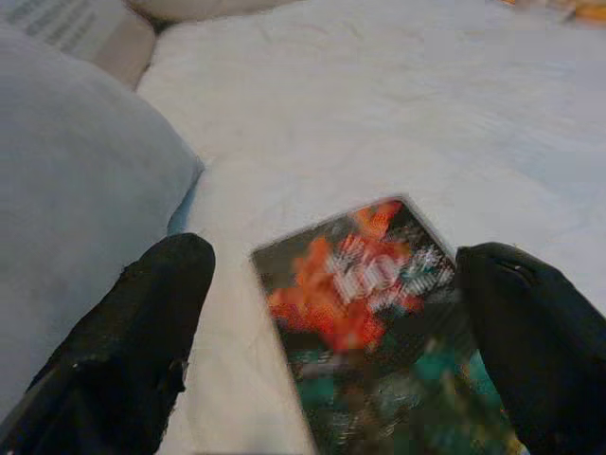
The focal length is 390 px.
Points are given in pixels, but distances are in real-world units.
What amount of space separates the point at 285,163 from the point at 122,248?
0.770ft

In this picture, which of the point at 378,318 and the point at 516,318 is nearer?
the point at 516,318

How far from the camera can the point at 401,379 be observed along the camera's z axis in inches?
9.53

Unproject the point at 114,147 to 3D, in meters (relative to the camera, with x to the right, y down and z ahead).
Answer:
(-0.143, -0.061, 0.285)

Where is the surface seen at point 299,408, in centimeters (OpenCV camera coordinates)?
(-0.4, 11.1, 24.1)

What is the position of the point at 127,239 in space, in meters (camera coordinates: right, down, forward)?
(-0.120, 0.006, 0.259)

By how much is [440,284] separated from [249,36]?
736 mm

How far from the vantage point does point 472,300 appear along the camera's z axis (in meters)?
0.09

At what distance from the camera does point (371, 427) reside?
226 mm

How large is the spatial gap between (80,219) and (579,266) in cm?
35.6

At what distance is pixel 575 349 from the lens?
0.06m

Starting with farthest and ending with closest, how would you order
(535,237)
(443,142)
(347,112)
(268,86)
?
(268,86) > (347,112) > (443,142) > (535,237)

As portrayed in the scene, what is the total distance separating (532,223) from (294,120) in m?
0.32

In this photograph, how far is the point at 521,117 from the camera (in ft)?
1.51

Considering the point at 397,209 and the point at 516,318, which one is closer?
the point at 516,318

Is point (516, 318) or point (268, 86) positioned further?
point (268, 86)

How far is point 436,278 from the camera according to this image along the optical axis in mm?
290

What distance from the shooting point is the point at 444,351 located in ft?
0.82

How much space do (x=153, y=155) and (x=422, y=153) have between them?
28.1 cm

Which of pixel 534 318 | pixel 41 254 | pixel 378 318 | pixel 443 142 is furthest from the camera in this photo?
pixel 443 142

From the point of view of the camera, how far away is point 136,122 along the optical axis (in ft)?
1.08

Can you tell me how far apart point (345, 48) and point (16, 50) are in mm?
545

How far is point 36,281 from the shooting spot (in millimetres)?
190
